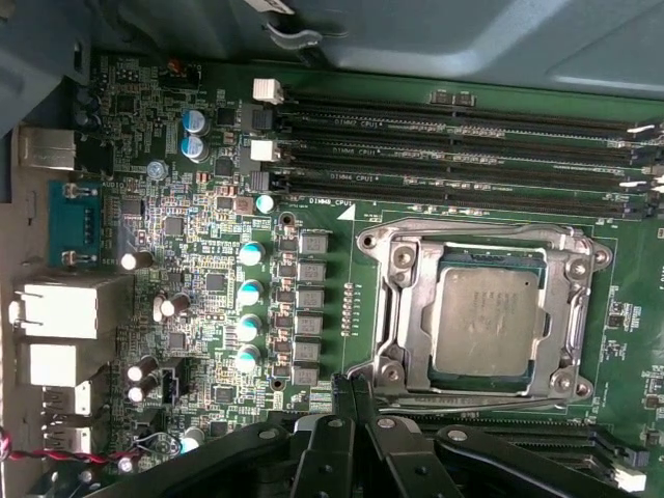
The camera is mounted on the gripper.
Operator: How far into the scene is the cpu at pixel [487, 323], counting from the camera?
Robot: about 0.162 m
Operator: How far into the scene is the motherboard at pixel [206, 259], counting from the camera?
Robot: about 0.163 m
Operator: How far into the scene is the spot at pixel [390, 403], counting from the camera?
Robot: about 0.165 m
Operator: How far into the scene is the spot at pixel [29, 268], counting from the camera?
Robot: about 0.138 m
